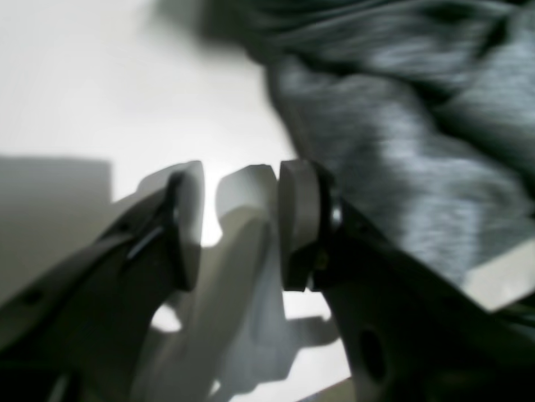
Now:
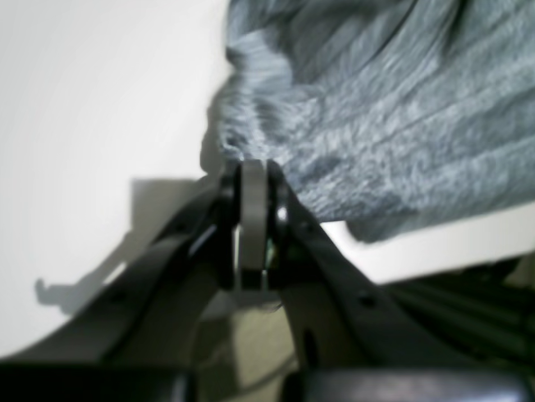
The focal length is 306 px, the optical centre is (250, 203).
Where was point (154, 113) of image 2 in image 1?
[43, 103]
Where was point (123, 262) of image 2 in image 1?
out of view
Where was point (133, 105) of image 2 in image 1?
out of view
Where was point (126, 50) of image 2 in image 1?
out of view
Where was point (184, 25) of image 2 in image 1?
out of view
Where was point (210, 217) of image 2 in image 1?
on the gripper
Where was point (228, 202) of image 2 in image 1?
on the gripper
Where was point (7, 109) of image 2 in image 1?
out of view
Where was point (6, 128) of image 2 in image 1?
out of view
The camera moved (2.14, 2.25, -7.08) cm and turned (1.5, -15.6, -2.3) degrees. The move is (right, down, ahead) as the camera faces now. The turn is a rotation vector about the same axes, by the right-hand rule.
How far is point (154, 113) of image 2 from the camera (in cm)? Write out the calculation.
In image 1: (43, 103)
Lens distortion: small
With the camera's turn undone = (43, 103) rotated by (-1.5, 15.6, 2.3) degrees = (152, 118)
Shift in y = 118 - 113 = 5 px, too small to triangulate
Depth by eye ≈ 19.2 cm
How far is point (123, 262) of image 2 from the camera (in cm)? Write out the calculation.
In image 1: out of view, so can't triangulate
Depth by eye ≈ 18.3 cm
